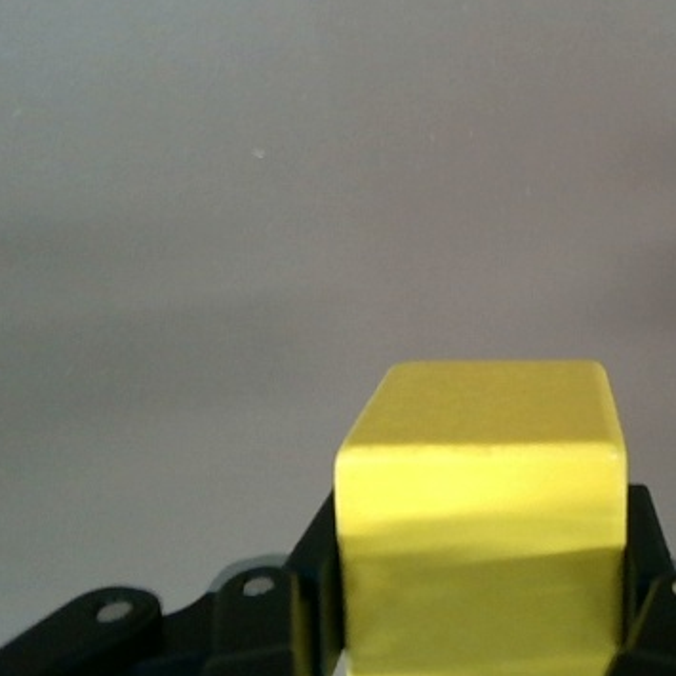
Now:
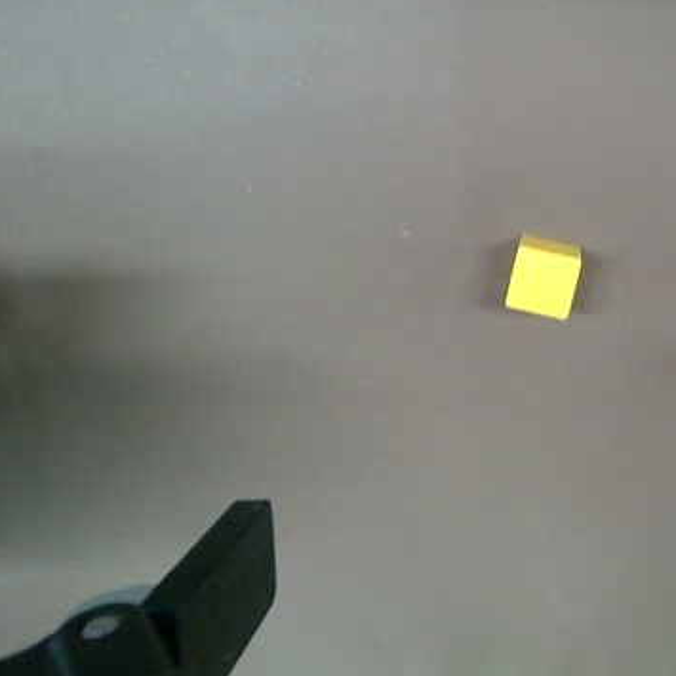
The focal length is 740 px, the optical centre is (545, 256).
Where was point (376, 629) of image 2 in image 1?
hidden
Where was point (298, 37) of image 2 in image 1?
out of view
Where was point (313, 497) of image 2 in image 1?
[198, 525]
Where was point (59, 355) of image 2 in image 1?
out of view
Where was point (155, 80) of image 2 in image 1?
out of view
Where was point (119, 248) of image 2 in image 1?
out of view
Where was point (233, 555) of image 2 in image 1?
on the gripper
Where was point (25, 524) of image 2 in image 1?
out of view
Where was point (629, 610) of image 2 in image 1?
hidden
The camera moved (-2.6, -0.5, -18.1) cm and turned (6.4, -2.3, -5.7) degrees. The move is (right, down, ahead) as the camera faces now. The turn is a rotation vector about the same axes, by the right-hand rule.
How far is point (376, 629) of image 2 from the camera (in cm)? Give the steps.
Match in image 1: hidden, so can't triangulate
Depth: about 69.5 cm
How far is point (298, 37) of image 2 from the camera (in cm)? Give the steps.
Match in image 1: out of view, so can't triangulate
Depth: about 58.0 cm
